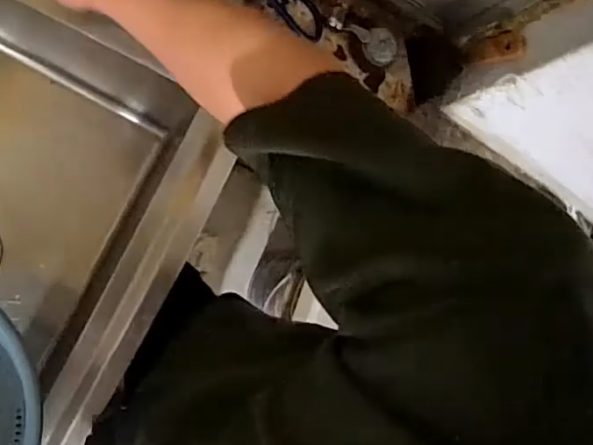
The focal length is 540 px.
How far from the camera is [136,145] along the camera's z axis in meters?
1.11

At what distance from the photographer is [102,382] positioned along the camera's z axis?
57.9 cm

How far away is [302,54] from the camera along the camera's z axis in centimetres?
34.1

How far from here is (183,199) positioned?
24.35 inches

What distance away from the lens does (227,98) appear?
364 mm

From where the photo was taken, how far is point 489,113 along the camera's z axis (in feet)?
2.32

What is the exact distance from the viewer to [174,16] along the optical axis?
0.39 meters

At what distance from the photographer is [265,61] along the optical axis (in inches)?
13.53
